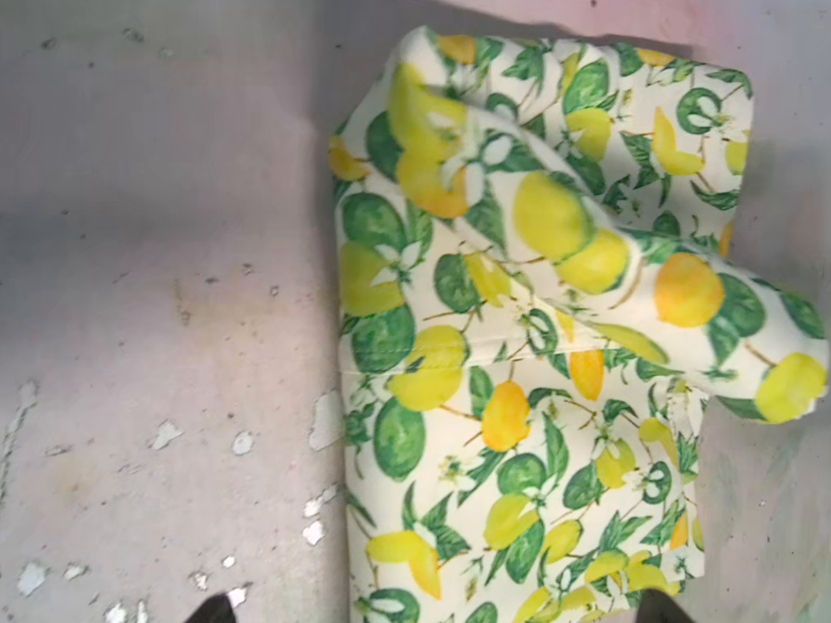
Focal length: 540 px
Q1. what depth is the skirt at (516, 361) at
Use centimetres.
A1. about 20.0cm

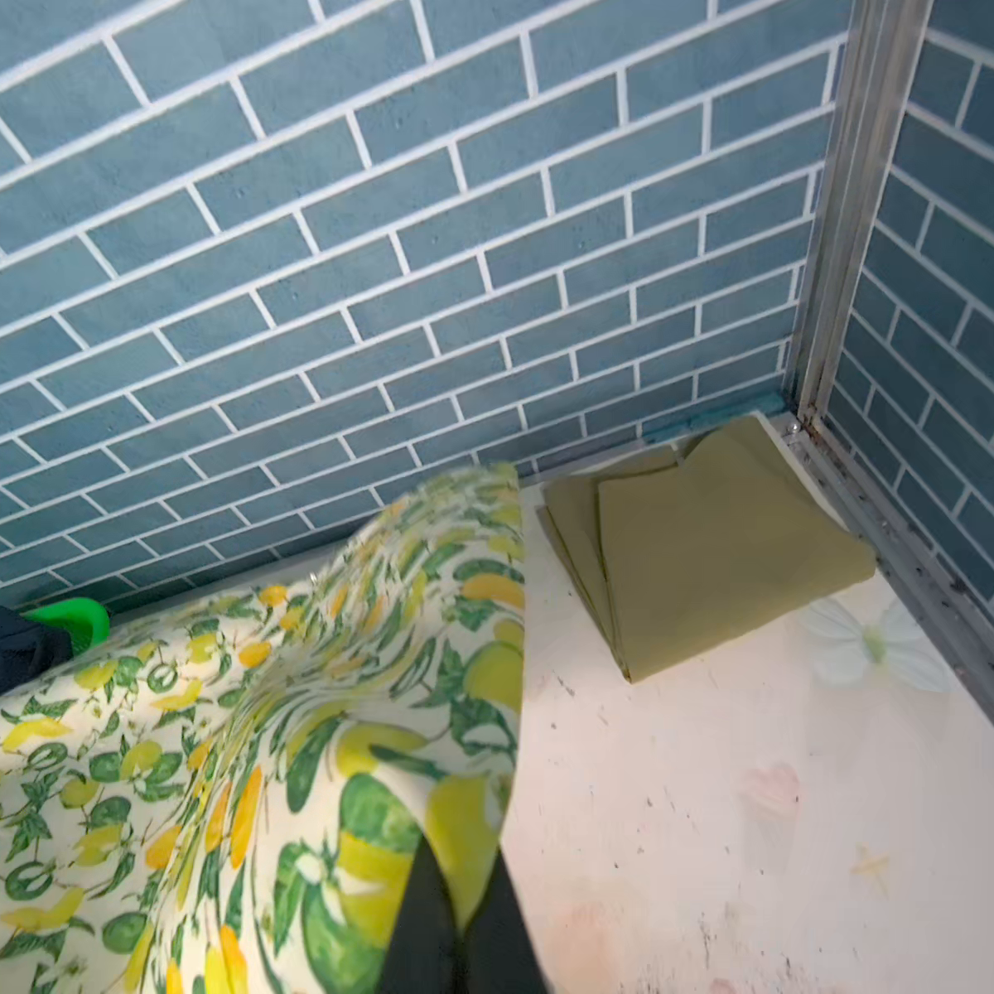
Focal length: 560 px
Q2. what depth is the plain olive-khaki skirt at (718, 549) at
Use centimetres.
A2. about 51.1cm

